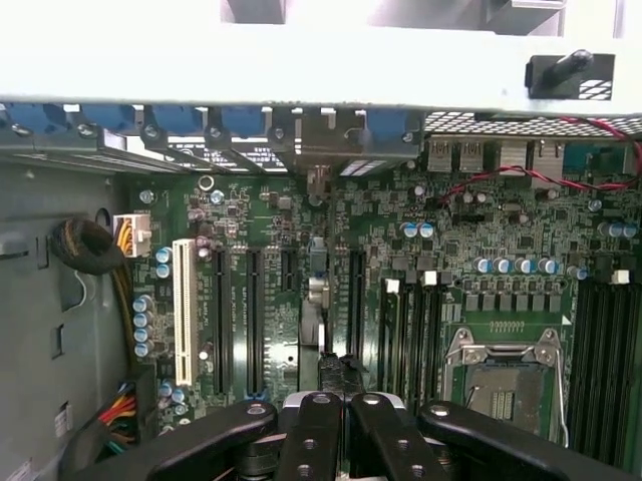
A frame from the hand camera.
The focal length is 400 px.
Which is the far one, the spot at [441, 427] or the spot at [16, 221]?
the spot at [16, 221]
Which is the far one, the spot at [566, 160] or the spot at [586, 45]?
the spot at [566, 160]
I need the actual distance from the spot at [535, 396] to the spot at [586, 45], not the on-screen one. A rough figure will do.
approximately 231 mm
